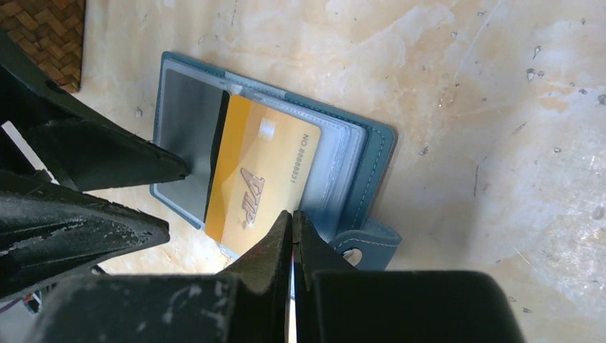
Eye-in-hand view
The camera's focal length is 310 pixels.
Between point x=579, y=195 and point x=390, y=221, the one closer to the camera is point x=579, y=195.
The z-distance from the camera to point x=504, y=216 is 11.1 centimetres.
In the real scene, point x=390, y=221 and point x=330, y=145 are separated by 4.2 centimetres, point to point.
The scene depth at point x=330, y=145 is 13.6 centimetres.
As the crow flies, point x=583, y=66 to point x=504, y=216 is 5.3 centimetres.
Along the camera's viewing axis, point x=463, y=257 is 12.1 centimetres out.
From where the picture was taken, point x=583, y=66 is about 9.5 centimetres away.
